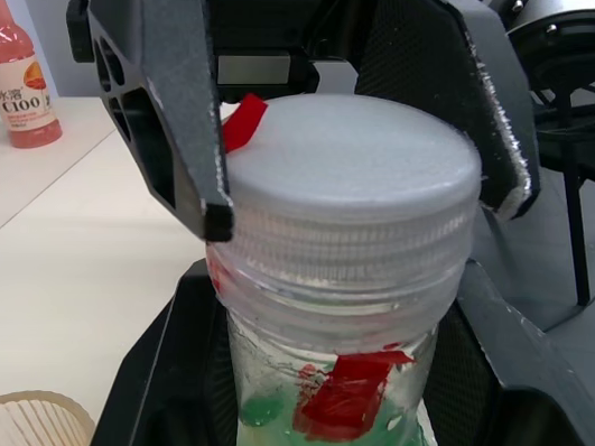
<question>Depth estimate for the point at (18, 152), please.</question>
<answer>509 mm</answer>
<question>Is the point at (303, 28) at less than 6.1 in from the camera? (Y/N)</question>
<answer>Y</answer>
